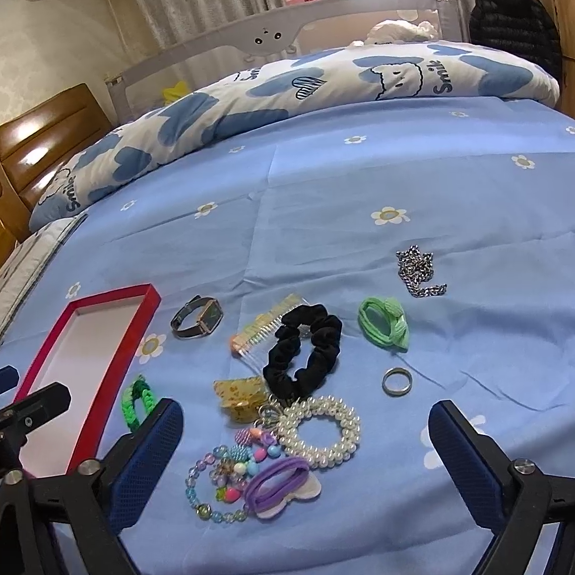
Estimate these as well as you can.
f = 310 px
Q: When the black scrunchie is moved to the watch, does it go right or left in the photo?
A: left
Q: If the comb @ (254, 341) had to go to where the black scrunchie @ (327, 328) is, what would the move be in the camera's left/right, up/down and forward/back directions?
A: right: 6.8 cm / up: 1.5 cm / back: 3.2 cm
Q: With the gripper camera view in mind, would the black scrunchie be wider than 4 cm? (yes/no)
A: yes
